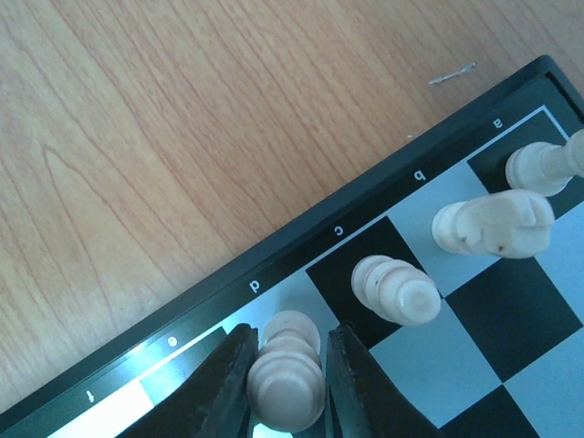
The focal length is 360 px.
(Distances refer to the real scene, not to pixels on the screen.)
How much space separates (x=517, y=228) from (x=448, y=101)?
0.244ft

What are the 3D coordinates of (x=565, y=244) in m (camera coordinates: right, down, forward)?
(0.087, 0.008, 0.113)

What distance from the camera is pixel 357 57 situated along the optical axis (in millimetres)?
137

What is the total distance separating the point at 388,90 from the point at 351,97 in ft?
0.05

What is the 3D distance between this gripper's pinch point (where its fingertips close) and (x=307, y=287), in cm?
2.2

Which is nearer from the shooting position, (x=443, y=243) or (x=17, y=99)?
(x=443, y=243)

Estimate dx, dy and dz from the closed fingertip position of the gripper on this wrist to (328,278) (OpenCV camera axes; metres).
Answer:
(0.011, -0.015, 0.018)

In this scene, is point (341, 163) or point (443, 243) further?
point (341, 163)

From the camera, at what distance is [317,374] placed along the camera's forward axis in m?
0.07

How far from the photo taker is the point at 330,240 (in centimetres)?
11.5

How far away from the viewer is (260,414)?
0.218 ft

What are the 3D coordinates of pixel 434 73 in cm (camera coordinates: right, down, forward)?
(5.4, -5.5, 13.6)

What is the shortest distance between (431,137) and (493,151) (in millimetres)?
21

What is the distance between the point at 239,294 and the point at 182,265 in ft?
0.10

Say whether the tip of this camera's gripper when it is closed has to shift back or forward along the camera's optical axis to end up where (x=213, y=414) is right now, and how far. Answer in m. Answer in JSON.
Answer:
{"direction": "back", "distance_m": 0.040}

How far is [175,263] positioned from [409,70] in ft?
0.38

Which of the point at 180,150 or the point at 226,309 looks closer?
the point at 226,309

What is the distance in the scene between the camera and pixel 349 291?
4.45 inches

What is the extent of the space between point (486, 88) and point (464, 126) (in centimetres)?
3.2

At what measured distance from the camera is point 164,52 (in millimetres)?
138

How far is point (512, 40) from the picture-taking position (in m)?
0.14

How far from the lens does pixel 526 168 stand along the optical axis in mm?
108

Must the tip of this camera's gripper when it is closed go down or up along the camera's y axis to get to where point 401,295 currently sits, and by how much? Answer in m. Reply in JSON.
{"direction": "up", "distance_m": 0.018}

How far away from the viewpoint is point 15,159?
0.447 ft

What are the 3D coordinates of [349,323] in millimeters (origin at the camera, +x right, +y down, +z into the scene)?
(18, 33, 112)
